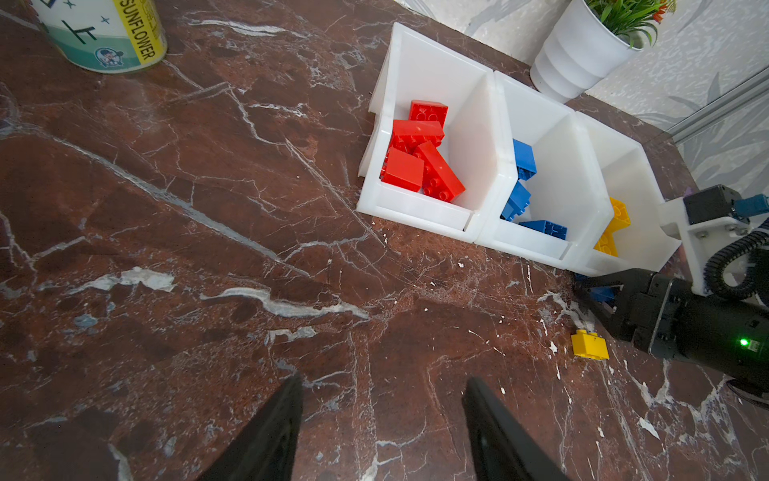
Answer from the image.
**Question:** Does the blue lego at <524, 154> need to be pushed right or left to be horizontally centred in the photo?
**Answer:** left

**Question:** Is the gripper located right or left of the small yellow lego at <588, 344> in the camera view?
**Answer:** left

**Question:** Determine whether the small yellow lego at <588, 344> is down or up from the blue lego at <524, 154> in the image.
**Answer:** down

